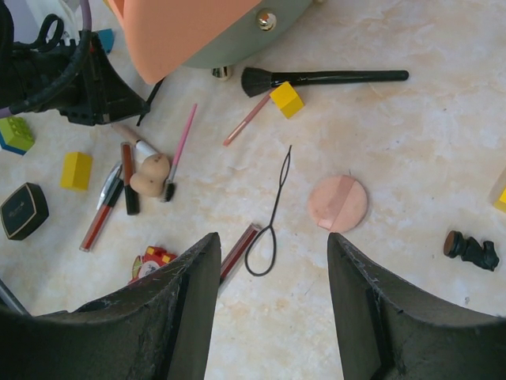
- Where along the depth axis is the black brush, counting from the camera?
[A] 38.3 cm
[B] 82.2 cm
[C] 120.6 cm
[D] 56.1 cm
- [A]
- gripper aperture needed for the black compact?
[A] 2.4 cm
[B] 4.2 cm
[C] 7.5 cm
- [C]
- In three-dimensional space, how far apart are the round peach puff at (337, 204) and the black compact at (24, 210)?
[A] 68.7 cm
[B] 29.3 cm
[C] 44.9 cm
[D] 19.1 cm
- [C]
- Which has more distance from the camera: the round peach puff or the black compact?
[A] the black compact
[B] the round peach puff
- [A]
